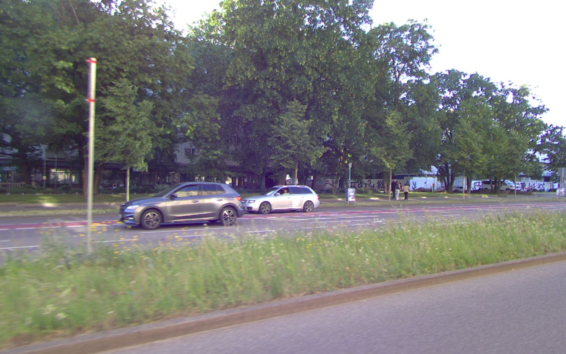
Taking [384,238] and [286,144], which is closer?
[384,238]

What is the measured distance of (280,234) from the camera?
276 inches

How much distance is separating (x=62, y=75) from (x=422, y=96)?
34251 millimetres

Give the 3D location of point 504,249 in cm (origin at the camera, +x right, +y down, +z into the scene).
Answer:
(412, 129, 694)

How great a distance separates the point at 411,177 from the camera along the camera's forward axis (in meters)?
68.3

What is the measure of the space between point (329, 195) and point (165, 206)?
2168 cm

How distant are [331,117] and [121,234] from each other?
74.3 feet

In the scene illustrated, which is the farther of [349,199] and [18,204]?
[349,199]

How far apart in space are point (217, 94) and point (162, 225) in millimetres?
21350

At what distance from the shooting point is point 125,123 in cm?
1858

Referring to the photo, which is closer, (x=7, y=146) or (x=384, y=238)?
(x=384, y=238)

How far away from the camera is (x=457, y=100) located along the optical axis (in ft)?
148

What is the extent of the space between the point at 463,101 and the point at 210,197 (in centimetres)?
4138

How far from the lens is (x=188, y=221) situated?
40.9ft

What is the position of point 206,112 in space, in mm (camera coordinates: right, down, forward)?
(-5285, -4331, 25118)

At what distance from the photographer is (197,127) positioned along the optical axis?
2437 centimetres

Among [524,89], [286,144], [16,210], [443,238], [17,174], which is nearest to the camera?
[443,238]

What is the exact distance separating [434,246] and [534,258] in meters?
1.97

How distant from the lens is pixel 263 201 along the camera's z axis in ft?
60.8

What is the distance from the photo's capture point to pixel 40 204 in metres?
18.9

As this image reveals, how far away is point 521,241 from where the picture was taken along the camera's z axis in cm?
723

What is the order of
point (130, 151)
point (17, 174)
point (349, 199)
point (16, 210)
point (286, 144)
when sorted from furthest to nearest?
point (17, 174) → point (349, 199) → point (286, 144) → point (130, 151) → point (16, 210)

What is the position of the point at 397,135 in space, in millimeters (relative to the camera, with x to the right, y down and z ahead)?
(9022, -3111, 28929)
